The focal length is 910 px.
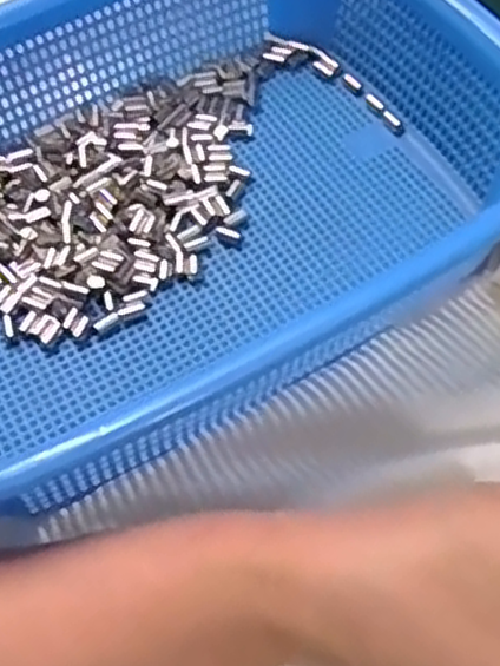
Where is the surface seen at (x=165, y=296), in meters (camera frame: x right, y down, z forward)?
(-0.036, -0.016, 0.384)

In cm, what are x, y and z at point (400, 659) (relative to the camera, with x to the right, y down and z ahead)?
(3.9, 8.6, 25.0)

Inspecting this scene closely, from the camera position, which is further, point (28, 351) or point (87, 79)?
point (87, 79)

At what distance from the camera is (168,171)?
1.341ft

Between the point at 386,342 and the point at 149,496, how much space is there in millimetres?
112

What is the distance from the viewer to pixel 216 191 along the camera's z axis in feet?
1.34

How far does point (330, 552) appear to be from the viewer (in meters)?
0.26

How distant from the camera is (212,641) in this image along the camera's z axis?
10.37 inches

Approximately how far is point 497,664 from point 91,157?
0.893 ft

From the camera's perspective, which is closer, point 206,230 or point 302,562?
point 302,562

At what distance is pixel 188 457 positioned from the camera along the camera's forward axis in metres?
0.34

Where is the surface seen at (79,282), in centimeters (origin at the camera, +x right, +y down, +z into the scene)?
(-7.2, -2.2, 38.1)

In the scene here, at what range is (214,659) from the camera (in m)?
0.27

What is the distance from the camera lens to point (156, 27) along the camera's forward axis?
42.1 centimetres

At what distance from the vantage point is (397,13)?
39.9cm

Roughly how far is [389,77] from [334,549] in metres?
0.25

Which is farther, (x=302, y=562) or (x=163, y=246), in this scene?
(x=163, y=246)

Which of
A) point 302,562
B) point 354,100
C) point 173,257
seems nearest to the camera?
point 302,562

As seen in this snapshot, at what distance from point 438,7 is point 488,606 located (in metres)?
0.24

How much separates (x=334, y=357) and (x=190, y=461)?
0.07 meters

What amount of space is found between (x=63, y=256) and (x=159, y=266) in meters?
0.04

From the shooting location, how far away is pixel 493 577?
0.830 ft

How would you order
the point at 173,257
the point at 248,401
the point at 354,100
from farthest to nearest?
the point at 354,100 > the point at 173,257 > the point at 248,401
